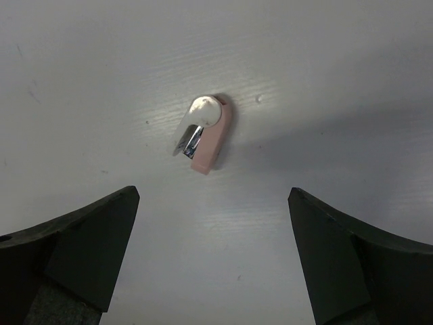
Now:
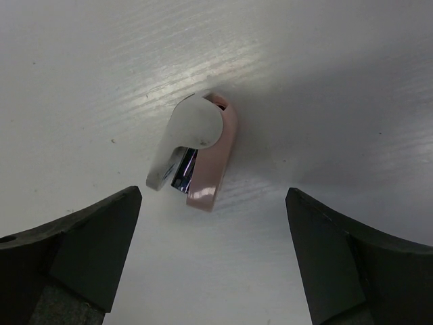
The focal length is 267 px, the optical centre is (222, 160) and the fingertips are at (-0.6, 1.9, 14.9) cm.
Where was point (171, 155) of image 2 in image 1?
[186, 130]
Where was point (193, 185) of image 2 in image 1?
[196, 154]
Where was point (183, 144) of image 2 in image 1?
[195, 123]
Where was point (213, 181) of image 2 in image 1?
[211, 153]
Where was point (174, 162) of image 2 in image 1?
[187, 136]
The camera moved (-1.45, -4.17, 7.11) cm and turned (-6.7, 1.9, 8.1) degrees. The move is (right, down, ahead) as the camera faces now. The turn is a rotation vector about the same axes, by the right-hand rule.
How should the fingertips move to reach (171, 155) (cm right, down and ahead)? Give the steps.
Same point in image 1: (186, 130)
Lens distortion: small
With the camera's turn undone = (186, 130) rotated by (6.7, -1.9, -8.1) degrees = (170, 104)
Disparity in y = 104 - 155 = -51 px
Pixels from centre = 104 - 160 = -56 px
Depth = (focal length * move down - pixels from centre * move ahead) / disparity = (267 * (-4.17) - (-56) * 7.11) / (-51) = (-1113.39 - (-398.16)) / (-51) = -715.23 / (-51) = 14.0 cm
Right of the camera = (x - centre x) * depth / focal length = (171 - 222) * 14.0 / 267 = -2.7 cm
Down from the camera = (y - centre y) * depth / focal length = (155 - 160) * 14.0 / 267 = -0.3 cm
Offset = (right, down, depth) - fingertips = (-2.7, -0.3, 14.0) - (-0.6, 1.9, 14.9) = (-2.1, -2.2, -0.9) cm
Is that point where the fingertips would close? no
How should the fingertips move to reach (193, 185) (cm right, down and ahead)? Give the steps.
Same point in image 1: (196, 154)
Lens distortion: small
With the camera's turn undone = (196, 154) rotated by (6.7, -1.9, -8.1) degrees = (184, 127)
Disparity in y = 127 - 185 = -58 px
Pixels from centre = 127 - 160 = -33 px
Depth = (focal length * move down - pixels from centre * move ahead) / disparity = (267 * (-4.17) - (-33) * 7.11) / (-58) = (-1113.39 - (-234.63)) / (-58) = -878.76 / (-58) = 15.2 cm
Right of the camera = (x - centre x) * depth / focal length = (193 - 222) * 15.2 / 267 = -1.7 cm
Down from the camera = (y - centre y) * depth / focal length = (185 - 160) * 15.2 / 267 = 1.4 cm
Offset = (right, down, depth) - fingertips = (-1.7, 1.4, 15.2) - (-0.6, 1.9, 14.9) = (-1.1, -0.5, 0.3) cm
Is that point where the fingertips would close? maybe
